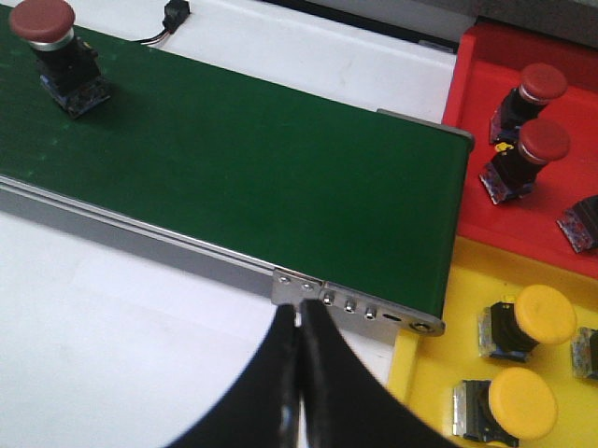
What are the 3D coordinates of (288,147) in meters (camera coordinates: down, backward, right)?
(-0.049, -0.342, -0.006)

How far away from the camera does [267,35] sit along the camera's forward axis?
1.626 feet

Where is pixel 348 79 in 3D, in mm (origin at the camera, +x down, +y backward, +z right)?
(-137, -472, 53)

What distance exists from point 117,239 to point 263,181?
138 millimetres

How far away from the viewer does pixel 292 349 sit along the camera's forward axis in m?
0.089

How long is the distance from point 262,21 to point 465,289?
0.349 metres

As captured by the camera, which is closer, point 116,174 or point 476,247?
point 116,174

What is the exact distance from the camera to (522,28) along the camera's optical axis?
1.497ft

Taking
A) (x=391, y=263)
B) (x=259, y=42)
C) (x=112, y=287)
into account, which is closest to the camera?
(x=391, y=263)

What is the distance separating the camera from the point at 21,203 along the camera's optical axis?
386 mm

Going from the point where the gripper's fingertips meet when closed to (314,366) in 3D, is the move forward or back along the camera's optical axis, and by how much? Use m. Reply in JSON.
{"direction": "back", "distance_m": 0.033}

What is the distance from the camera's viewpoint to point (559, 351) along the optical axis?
1.146 feet

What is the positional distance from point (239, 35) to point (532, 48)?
0.297 meters

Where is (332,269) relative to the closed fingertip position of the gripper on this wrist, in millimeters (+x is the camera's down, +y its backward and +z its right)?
(4, -182, 21)

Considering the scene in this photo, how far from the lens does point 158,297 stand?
1.160 ft

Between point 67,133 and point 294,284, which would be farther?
point 67,133

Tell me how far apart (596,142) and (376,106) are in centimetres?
21.4

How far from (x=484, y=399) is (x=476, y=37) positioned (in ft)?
1.155

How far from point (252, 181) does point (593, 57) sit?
36.5 centimetres

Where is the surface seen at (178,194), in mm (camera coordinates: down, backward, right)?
(-13, -317, -80)

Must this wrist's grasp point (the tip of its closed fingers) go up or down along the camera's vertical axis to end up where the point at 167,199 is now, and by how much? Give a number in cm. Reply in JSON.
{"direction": "up", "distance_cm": 4.2}

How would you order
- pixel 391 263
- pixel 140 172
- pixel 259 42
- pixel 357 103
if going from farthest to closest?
pixel 259 42, pixel 357 103, pixel 140 172, pixel 391 263

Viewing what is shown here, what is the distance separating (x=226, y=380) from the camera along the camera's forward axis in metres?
0.328

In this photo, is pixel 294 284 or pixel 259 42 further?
pixel 259 42

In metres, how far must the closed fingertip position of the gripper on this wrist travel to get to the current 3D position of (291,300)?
0.218

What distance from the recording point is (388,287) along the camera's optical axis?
295mm

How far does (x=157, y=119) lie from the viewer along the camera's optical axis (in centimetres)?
34.7
